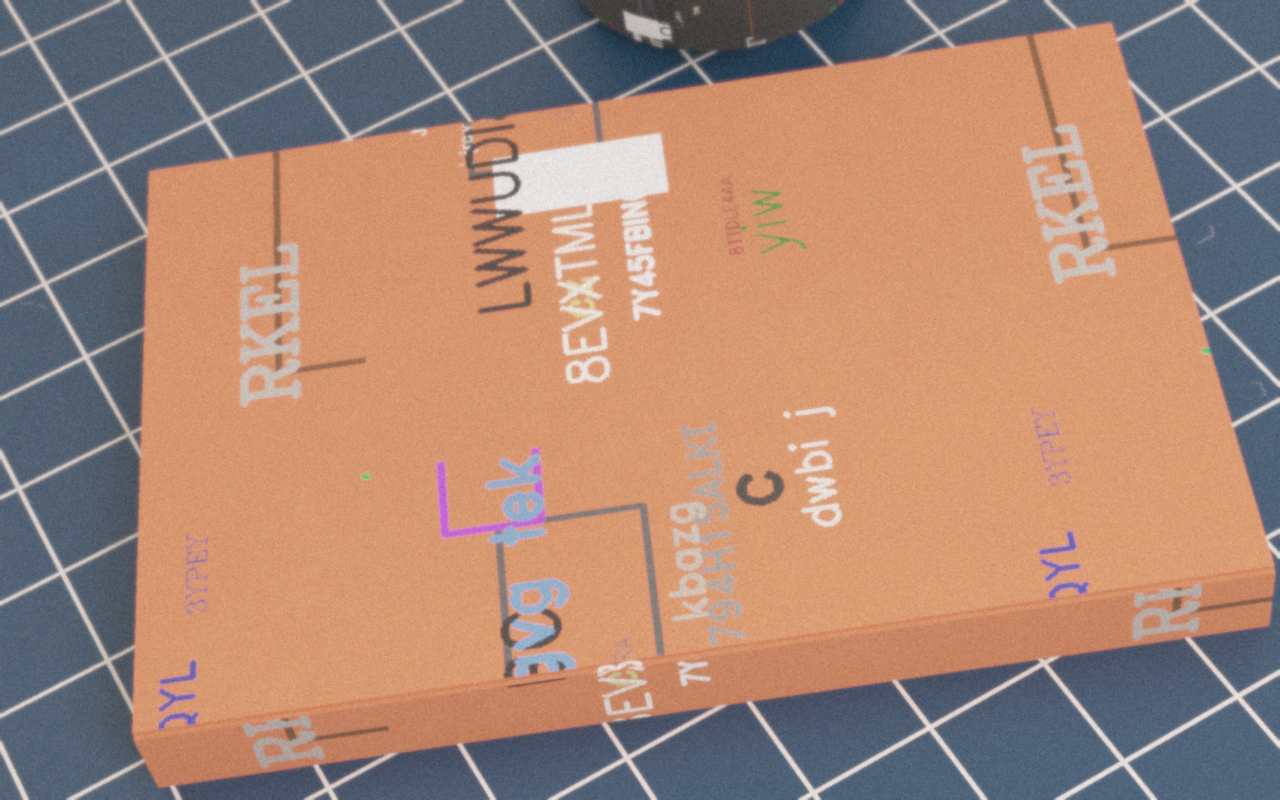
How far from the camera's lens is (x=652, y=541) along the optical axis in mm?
509

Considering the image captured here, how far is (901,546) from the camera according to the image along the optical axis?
50.1 cm

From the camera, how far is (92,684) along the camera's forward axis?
0.527 m

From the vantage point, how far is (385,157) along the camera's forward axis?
1.907 ft

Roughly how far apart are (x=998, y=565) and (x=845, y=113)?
123mm

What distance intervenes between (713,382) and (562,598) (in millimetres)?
58

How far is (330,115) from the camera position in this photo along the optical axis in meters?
0.618

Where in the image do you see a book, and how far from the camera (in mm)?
[673,410], 528 mm

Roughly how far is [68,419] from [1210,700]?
0.248 metres

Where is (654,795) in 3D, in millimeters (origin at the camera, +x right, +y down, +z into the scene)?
(3, 74, 496)

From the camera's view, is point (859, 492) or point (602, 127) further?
point (602, 127)

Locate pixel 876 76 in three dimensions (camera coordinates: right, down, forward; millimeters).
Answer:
(52, -71, 578)

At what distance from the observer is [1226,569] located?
1.605ft

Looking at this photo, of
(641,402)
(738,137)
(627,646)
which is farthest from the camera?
(738,137)

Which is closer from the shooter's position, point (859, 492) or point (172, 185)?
point (859, 492)

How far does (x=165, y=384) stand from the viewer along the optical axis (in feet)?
1.799

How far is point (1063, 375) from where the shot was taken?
522mm

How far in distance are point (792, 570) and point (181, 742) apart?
0.120 metres
